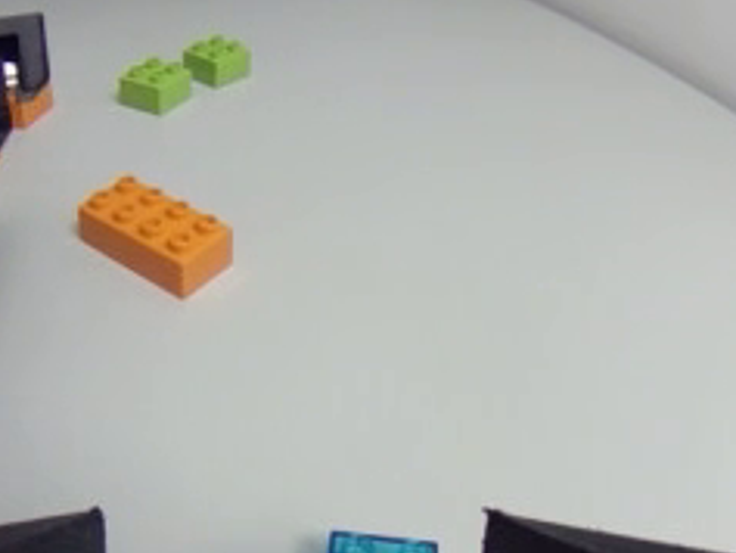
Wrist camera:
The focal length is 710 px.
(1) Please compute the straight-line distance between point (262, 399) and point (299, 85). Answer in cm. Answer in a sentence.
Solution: I'd say 26.5 cm.
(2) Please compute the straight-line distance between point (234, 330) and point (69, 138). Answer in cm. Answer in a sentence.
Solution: I'd say 18.1 cm.
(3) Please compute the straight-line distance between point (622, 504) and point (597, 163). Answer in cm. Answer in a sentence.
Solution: I'd say 25.8 cm.
